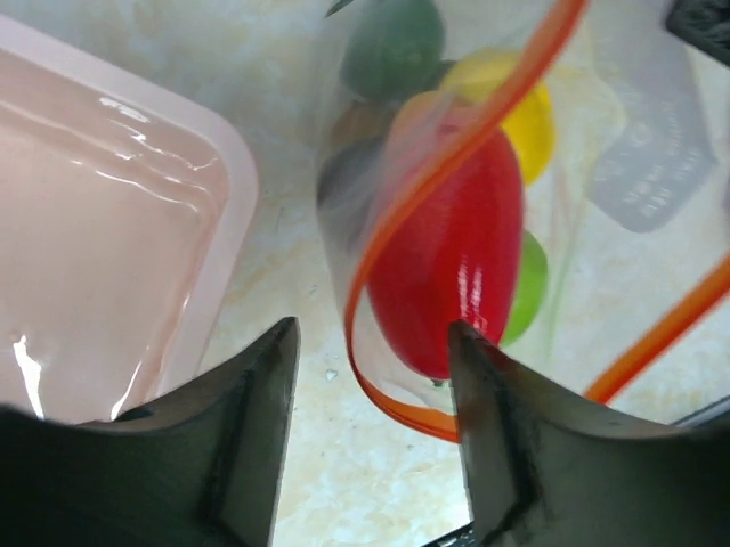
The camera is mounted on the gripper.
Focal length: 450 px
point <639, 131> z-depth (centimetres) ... 41
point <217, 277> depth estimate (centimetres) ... 17
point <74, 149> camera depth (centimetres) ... 28
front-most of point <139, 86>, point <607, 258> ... point <139, 86>
